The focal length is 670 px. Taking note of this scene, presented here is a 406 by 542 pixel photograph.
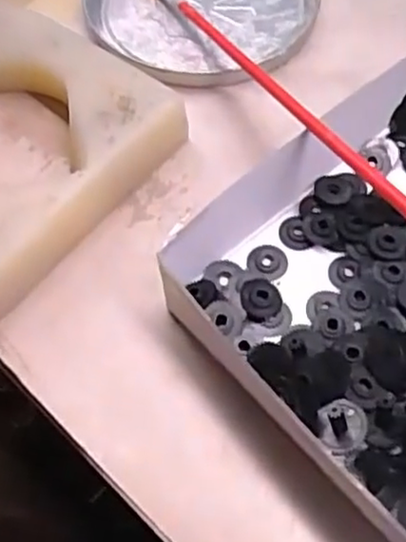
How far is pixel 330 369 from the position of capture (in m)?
0.252

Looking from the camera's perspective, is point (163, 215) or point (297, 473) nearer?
point (297, 473)

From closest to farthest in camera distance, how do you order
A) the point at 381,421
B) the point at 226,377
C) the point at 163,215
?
the point at 381,421, the point at 226,377, the point at 163,215

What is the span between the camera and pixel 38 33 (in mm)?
351

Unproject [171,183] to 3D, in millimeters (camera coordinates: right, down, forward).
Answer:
(-15, -42, 320)

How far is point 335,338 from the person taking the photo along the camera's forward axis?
0.262m

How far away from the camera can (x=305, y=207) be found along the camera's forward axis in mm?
296

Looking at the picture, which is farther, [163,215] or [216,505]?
[163,215]

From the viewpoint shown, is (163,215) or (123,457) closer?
(123,457)

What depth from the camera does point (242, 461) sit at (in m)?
0.250

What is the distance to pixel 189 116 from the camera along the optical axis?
32.7 cm

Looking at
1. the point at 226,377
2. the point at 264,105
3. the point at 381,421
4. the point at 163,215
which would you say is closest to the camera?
the point at 381,421

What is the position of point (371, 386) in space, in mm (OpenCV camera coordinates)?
(63, 43, 249)

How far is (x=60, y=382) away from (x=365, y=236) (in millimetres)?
138

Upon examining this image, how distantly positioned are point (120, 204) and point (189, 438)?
0.368ft

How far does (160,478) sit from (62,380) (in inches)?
2.13

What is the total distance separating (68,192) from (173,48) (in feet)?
0.391

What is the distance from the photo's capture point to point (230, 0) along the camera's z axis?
1.224 ft

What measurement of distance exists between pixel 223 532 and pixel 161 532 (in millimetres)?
21

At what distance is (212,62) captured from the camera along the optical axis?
0.349 meters

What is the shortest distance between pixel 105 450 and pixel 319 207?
13.4 centimetres

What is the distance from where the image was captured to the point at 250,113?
13.29 inches

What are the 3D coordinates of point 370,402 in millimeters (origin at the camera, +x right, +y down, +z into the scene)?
(62, 48, 247)
